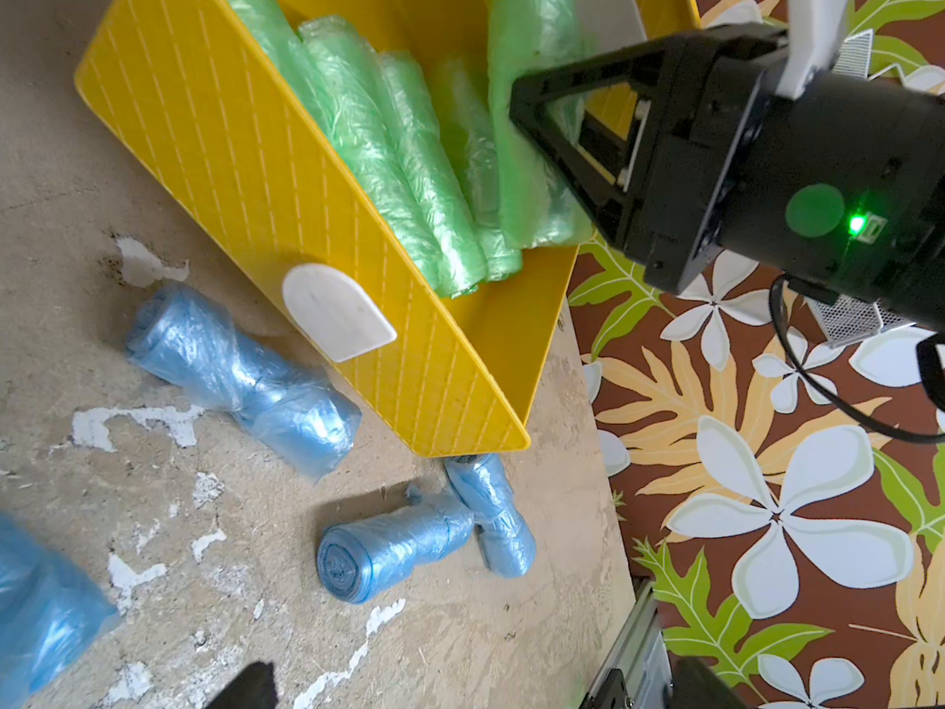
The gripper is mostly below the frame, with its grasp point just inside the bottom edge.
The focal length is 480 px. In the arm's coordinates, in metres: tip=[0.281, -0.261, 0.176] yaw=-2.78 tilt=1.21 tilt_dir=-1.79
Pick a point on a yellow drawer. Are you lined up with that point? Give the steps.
Yellow drawer: at (180, 84)
Spot straight below the gripper: (116, 671)
Gap right in the image ~ -0.064 m, after correcting for the viewing angle (in raw pixels, the point is right of the landing spot)
Gap up in the image ~ 0.141 m
Image right, in the arm's axes = (cos(yaw), sin(yaw)) = (cos(-2.78), sin(-2.78)) = (-0.935, -0.354)
Image up, in the arm's axes = (-sin(yaw), cos(yaw)) = (0.354, -0.935)
Move = gap right * image right + gap up * image up = -0.064 * (-0.935, -0.354) + 0.141 * (0.354, -0.935) = (0.110, -0.109) m
Goal = tip + move = (0.281, -0.261) + (0.110, -0.109) = (0.391, -0.370) m
Length of the move = sqrt(0.110**2 + (-0.109)**2) = 0.155 m
Lined up (within 0.02 m)? 0.155 >= 0.02, so no
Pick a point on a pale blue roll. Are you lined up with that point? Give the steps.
Pale blue roll: at (185, 342)
Spot straight below the gripper: (116, 671)
Gap right in the image ~ -0.020 m, after correcting for the viewing angle (in raw pixels, the point is right of the landing spot)
Gap up in the image ~ 0.110 m
Image right, in the arm's axes = (cos(yaw), sin(yaw)) = (cos(-2.78), sin(-2.78)) = (-0.935, -0.354)
Image up, in the arm's axes = (-sin(yaw), cos(yaw)) = (0.354, -0.935)
Move = gap right * image right + gap up * image up = -0.020 * (-0.935, -0.354) + 0.110 * (0.354, -0.935) = (0.058, -0.096) m
Goal = tip + move = (0.281, -0.261) + (0.058, -0.096) = (0.339, -0.357) m
Length of the move = sqrt(0.058**2 + (-0.096)**2) = 0.112 m
Lined up (within 0.02 m)? 0.112 >= 0.02, so no
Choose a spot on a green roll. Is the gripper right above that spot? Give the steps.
Green roll: at (458, 84)
Spot straight below the gripper: (116, 671)
Gap right in the image ~ 0.038 m
Gap up in the image ~ 0.257 m
Image right, in the arm's axes = (cos(yaw), sin(yaw)) = (cos(-2.78), sin(-2.78)) = (-0.935, -0.354)
Image up, in the arm's axes = (-sin(yaw), cos(yaw)) = (0.354, -0.935)
Move = gap right * image right + gap up * image up = 0.038 * (-0.935, -0.354) + 0.257 * (0.354, -0.935) = (0.055, -0.254) m
Goal = tip + move = (0.281, -0.261) + (0.055, -0.254) = (0.336, -0.515) m
Length of the move = sqrt(0.055**2 + (-0.254)**2) = 0.260 m
Lined up (within 0.02 m)? 0.260 >= 0.02, so no
